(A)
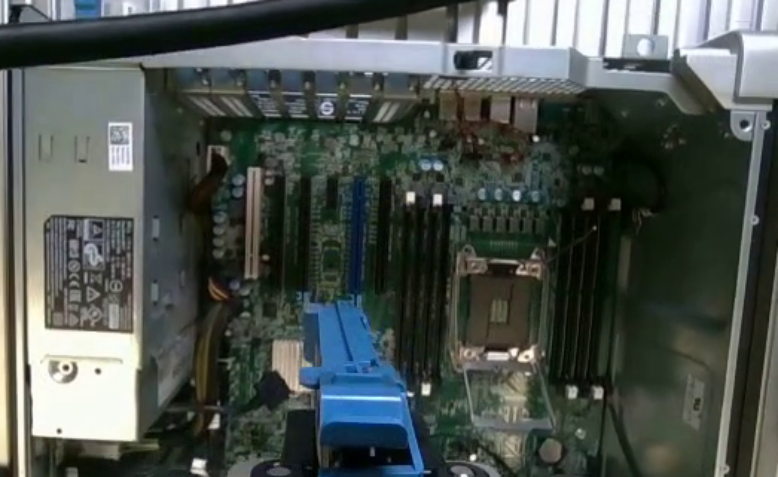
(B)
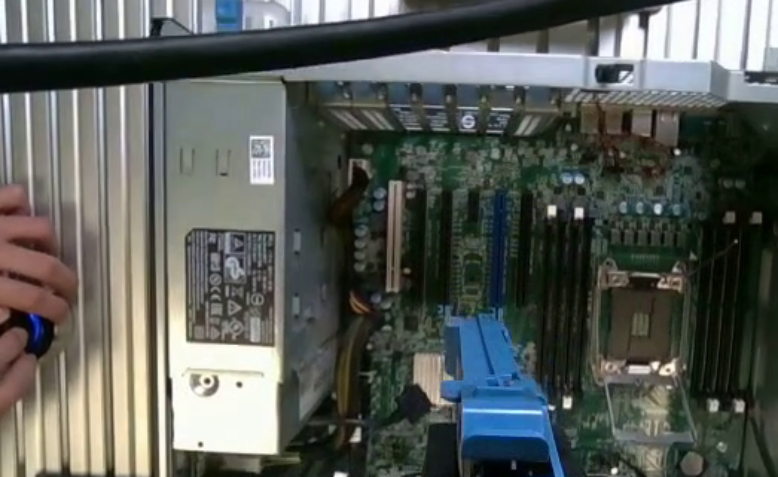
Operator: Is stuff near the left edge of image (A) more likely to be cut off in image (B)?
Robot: No.
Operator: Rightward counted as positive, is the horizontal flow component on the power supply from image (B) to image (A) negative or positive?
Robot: Negative.
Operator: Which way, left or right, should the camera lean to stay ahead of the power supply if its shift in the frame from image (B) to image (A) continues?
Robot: Left.
